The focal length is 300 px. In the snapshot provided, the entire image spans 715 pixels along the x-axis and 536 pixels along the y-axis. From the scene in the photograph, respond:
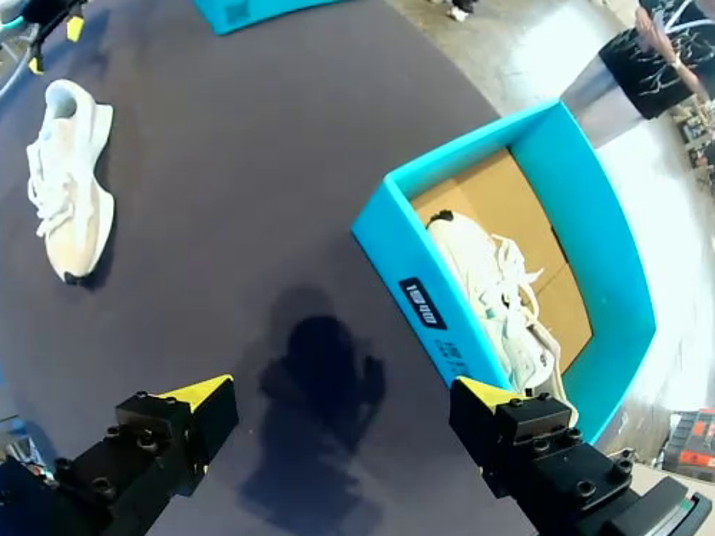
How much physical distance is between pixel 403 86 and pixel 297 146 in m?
0.197

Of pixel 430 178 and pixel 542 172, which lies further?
pixel 542 172

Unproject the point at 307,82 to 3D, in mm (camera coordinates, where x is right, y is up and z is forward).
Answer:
(-69, 265, 368)

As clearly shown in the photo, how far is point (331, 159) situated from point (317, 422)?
315 mm

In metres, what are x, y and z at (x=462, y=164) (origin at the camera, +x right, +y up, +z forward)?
(0.122, 0.120, 0.321)

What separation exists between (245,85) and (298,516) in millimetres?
593

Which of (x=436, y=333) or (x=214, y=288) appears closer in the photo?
(x=436, y=333)

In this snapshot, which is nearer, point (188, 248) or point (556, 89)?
point (188, 248)

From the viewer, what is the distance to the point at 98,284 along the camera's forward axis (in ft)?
0.914

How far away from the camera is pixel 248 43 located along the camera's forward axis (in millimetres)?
361

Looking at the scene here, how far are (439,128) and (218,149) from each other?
306 millimetres

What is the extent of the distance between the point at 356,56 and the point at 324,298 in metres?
0.373

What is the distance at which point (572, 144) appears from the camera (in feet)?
0.985

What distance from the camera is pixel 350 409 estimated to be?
12.67 inches

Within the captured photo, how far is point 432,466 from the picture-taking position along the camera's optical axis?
32.9cm

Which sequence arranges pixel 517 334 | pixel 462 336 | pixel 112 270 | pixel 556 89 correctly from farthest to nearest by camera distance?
1. pixel 556 89
2. pixel 112 270
3. pixel 517 334
4. pixel 462 336

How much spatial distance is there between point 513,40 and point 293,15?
231.7 cm

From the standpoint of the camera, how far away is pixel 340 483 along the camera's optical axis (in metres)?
0.306

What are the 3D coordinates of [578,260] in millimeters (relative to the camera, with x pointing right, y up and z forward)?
(348, 14, 383)

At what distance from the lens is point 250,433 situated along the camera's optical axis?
29.6 cm

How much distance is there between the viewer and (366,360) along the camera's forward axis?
13.11 inches

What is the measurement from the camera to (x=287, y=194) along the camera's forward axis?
341mm

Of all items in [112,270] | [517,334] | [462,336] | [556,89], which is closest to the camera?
[462,336]
